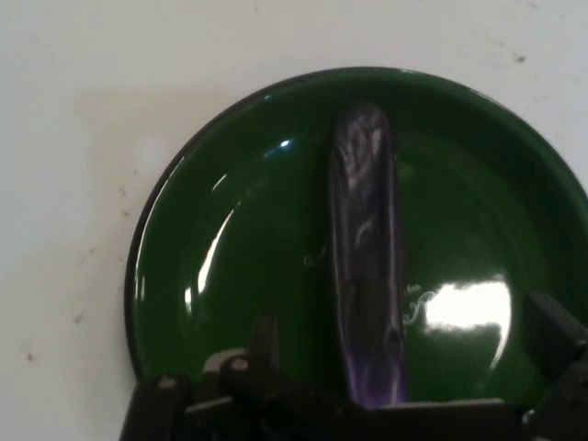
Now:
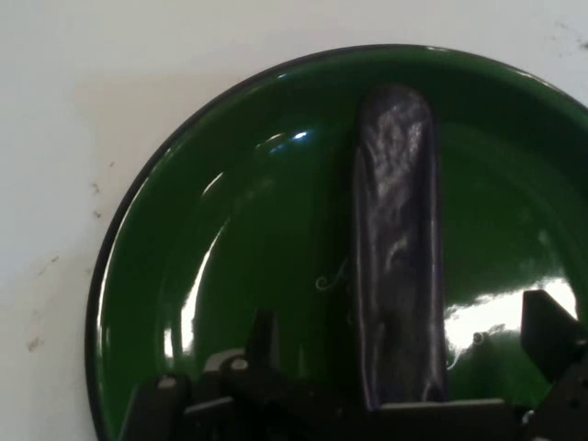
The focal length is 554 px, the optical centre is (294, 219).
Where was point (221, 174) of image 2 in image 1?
[225, 175]
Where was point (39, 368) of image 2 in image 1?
[84, 337]
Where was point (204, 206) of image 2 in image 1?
[211, 202]
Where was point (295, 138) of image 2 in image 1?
[283, 145]
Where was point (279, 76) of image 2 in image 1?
[266, 97]
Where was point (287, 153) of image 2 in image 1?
[277, 157]
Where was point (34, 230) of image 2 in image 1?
[73, 227]
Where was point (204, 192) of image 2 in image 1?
[213, 189]
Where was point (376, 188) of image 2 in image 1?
[347, 182]
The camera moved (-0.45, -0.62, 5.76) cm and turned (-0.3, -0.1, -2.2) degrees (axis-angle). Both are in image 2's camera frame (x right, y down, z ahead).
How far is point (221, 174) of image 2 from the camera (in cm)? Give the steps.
Same point in image 1: (225, 175)
Lens distortion: small
Without the rotation = (225, 175) rotated by (0.3, 0.1, 2.2) degrees = (228, 169)
Disparity in x = 228 - 221 = 7 px, too small to triangulate
Estimated depth ~ 24.4 cm
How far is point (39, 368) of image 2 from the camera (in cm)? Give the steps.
Same point in image 1: (84, 337)
Lens distortion: small
Without the rotation = (84, 337) rotated by (0.3, 0.1, 2.2) degrees = (81, 326)
Disparity in x = 81 - 39 = 42 px
Pixels from centre = 81 - 294 = -213 px
Depth = (focal length * move right - pixels from centre * move ahead) / disparity = (554 * (-0.45) - (-213) * 5.76) / 42 = (-249.3 - (-1226.88)) / 42 = 977.58 / 42 = 23.3 cm
